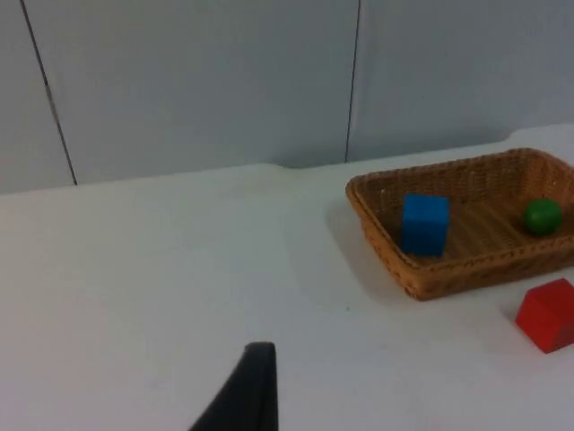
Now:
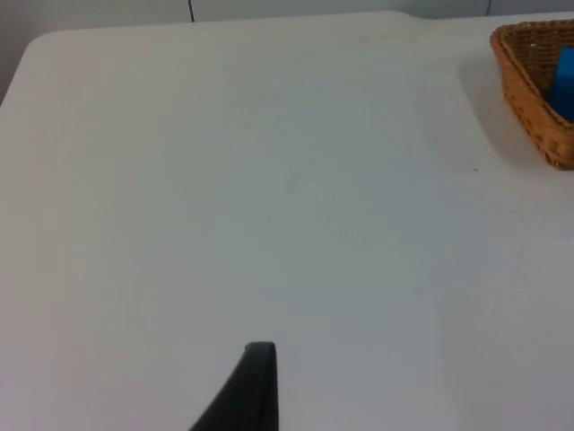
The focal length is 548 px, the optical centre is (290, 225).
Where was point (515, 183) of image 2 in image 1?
[382, 318]
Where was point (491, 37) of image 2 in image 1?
[346, 188]
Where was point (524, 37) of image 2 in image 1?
[374, 185]
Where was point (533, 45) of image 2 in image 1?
[382, 190]
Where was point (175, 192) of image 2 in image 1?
[57, 367]
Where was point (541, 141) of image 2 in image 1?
[399, 277]
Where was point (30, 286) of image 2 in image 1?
out of view
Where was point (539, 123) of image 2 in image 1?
[394, 263]
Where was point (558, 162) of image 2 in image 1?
[416, 294]
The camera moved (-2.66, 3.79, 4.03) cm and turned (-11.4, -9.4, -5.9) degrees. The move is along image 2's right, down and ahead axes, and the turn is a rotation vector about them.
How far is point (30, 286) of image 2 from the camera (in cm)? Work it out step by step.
Same point in image 1: out of view, so can't triangulate
Depth ≈ 46.5 cm
